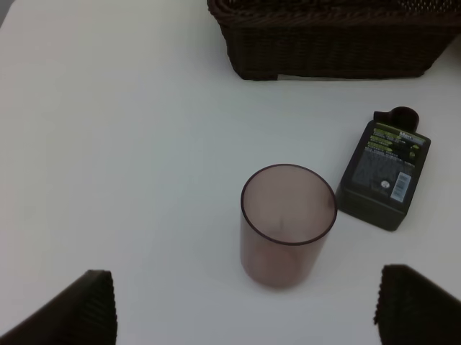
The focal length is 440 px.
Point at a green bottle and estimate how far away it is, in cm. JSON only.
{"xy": [385, 172], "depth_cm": 39.7}
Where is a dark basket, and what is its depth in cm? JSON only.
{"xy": [331, 51], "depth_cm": 46.6}
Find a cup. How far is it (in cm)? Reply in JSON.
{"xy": [288, 223], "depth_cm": 36.4}
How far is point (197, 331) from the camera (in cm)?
34.0
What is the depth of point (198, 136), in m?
0.46
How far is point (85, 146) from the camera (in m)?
0.45
